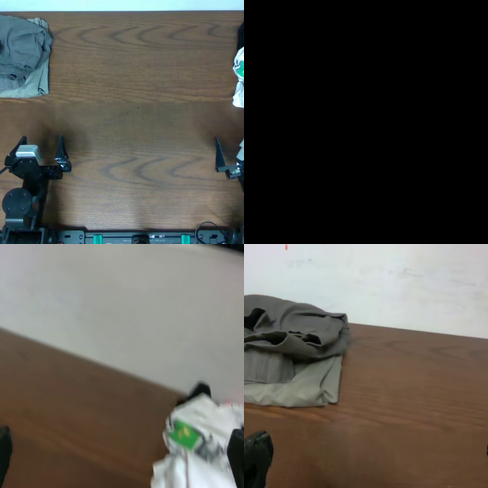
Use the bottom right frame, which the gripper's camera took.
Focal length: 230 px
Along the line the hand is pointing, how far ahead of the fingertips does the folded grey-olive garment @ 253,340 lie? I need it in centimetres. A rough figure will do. 23
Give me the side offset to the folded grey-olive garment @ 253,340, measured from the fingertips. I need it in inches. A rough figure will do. left 7
